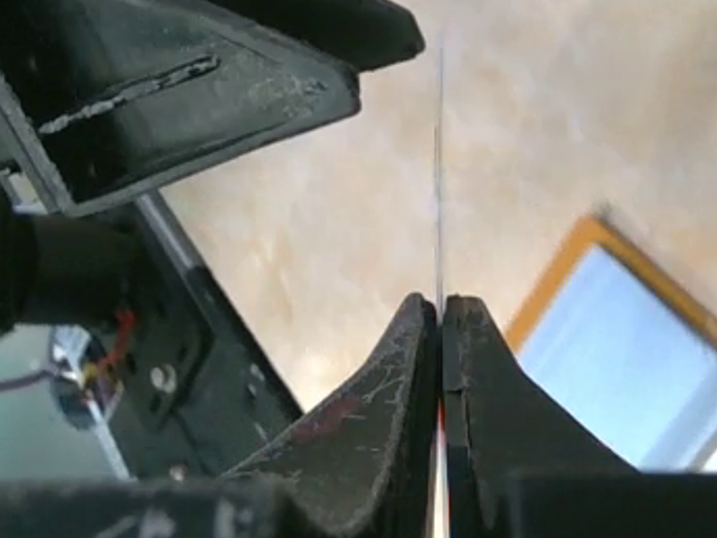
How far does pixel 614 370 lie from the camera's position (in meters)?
0.30

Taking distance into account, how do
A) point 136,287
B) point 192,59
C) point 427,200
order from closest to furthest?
1. point 192,59
2. point 427,200
3. point 136,287

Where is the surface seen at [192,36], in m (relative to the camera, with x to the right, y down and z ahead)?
(-0.041, -0.058, 0.225)

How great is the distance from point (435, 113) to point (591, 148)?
8.3 cm

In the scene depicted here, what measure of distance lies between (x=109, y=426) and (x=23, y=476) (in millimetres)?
115

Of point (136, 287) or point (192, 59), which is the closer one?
point (192, 59)

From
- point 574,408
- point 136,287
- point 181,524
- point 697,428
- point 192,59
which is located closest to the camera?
point 181,524

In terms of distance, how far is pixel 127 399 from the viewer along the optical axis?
532 mm

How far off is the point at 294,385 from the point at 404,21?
9.21 inches

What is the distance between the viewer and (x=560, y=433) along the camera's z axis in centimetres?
8.7

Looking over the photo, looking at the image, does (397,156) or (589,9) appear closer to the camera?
(589,9)

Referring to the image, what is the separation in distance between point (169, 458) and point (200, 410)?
0.108 ft

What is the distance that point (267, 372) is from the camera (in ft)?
1.49

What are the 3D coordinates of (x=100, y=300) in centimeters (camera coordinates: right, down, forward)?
(-14.0, 1.6, 52.3)

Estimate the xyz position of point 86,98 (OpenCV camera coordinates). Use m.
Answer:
(-0.070, -0.045, 0.240)

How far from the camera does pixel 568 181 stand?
1.069 ft

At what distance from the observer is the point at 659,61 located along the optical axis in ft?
0.98

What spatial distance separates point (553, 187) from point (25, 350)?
0.44 metres

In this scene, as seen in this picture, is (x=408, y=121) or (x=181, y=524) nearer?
(x=181, y=524)

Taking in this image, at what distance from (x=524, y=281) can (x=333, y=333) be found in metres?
0.11

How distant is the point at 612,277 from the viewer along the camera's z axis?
0.980 feet

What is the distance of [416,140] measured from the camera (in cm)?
38.6

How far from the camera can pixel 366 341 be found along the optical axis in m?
0.40
